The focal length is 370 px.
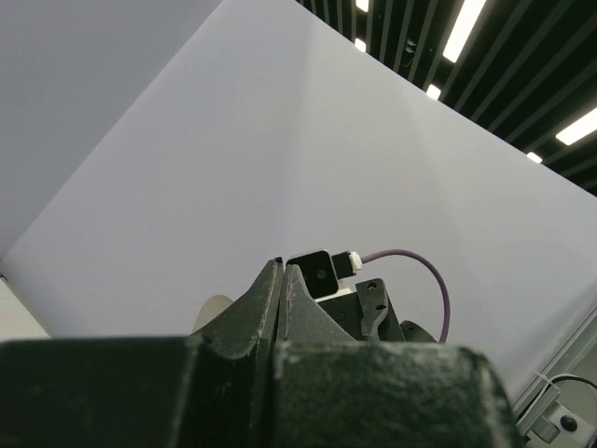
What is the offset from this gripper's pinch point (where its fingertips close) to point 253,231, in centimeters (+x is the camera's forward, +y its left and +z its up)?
(64.3, 8.8, 0.9)

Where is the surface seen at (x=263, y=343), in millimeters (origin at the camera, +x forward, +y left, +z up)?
(73, 7, -23)

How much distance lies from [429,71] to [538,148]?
1028mm

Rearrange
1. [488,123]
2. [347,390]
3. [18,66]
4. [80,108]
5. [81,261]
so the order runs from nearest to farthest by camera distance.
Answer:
1. [347,390]
2. [18,66]
3. [80,108]
4. [81,261]
5. [488,123]

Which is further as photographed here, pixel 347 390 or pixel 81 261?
pixel 81 261

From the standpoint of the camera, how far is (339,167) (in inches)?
30.97

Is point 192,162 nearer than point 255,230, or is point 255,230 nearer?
point 255,230

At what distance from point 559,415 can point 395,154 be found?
0.547m

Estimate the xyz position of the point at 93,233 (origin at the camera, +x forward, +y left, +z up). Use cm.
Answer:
(85.4, 47.6, -1.3)

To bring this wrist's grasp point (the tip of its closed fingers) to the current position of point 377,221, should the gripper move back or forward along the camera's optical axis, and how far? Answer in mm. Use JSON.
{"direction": "forward", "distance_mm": 606}

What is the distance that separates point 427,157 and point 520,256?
263 mm

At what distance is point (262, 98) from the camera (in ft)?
2.766

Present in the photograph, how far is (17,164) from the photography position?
2.481ft

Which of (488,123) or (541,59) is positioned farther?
(488,123)

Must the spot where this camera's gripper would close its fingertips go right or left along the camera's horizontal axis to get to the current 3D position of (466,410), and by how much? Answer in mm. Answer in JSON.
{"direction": "right", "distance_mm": 19}

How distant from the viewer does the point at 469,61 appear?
252.2cm

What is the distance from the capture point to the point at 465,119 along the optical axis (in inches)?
30.15

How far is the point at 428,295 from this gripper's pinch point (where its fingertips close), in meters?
0.636

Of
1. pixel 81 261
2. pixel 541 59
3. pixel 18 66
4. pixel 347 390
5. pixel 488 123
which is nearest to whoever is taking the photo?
pixel 347 390

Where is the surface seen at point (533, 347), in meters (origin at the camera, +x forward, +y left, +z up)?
(0.670, -0.437, -0.221)

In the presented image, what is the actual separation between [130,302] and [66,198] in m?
0.312

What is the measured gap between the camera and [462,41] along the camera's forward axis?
2431 millimetres

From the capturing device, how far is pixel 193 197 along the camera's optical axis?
829 millimetres

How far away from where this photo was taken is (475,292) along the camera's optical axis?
2.305 feet

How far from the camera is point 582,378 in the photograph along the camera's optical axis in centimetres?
59.8

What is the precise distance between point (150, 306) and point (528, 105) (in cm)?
267.9

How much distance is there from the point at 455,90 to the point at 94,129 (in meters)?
2.820
